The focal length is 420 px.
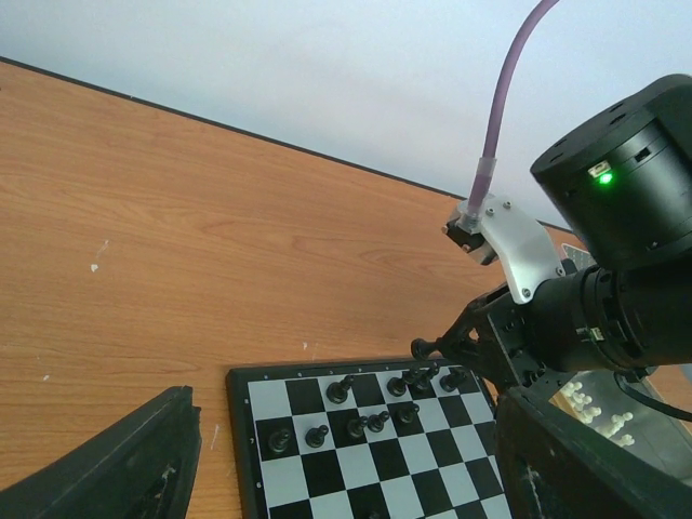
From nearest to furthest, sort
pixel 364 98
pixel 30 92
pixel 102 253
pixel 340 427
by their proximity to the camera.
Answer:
pixel 340 427 → pixel 102 253 → pixel 30 92 → pixel 364 98

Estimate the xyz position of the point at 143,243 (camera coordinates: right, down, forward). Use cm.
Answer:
(-19.8, -1.7, 41.8)

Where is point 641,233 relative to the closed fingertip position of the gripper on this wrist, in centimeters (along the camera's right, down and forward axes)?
(12.2, -4.6, 7.7)

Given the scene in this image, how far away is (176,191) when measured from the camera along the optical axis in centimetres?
48.3

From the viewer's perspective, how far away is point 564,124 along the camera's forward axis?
2.369 feet

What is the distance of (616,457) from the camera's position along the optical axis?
6.0cm

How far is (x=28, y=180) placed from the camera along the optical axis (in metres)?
0.408

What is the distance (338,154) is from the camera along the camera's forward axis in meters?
0.715

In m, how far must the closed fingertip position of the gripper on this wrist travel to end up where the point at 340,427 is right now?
0.286

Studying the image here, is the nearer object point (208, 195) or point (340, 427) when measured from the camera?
point (340, 427)

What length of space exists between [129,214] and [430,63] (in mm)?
458

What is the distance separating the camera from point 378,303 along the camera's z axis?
1.651 feet

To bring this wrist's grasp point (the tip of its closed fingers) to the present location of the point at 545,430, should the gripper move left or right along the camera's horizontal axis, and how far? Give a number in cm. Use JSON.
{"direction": "right", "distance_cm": 3.3}

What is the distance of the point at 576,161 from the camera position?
173mm

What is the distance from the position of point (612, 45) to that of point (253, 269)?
61.8 centimetres

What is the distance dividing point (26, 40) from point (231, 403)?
53.0 cm

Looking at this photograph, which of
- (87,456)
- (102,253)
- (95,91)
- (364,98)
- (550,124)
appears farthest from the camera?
(550,124)

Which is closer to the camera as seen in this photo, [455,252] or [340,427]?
[340,427]

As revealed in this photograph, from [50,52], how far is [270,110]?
289 mm

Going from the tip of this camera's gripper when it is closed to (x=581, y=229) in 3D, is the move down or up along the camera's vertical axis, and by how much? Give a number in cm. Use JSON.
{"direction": "up", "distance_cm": 4.9}

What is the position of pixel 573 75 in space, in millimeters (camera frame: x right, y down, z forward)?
(360, -289, 651)

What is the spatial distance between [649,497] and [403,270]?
0.515m

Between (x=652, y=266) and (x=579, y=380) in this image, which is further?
(x=579, y=380)

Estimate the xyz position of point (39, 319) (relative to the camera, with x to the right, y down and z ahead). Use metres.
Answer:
(-0.238, 0.046, 0.329)

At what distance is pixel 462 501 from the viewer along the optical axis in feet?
1.187

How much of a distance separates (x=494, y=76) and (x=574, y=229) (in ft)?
1.742

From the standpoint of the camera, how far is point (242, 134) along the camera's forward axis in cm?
61.3
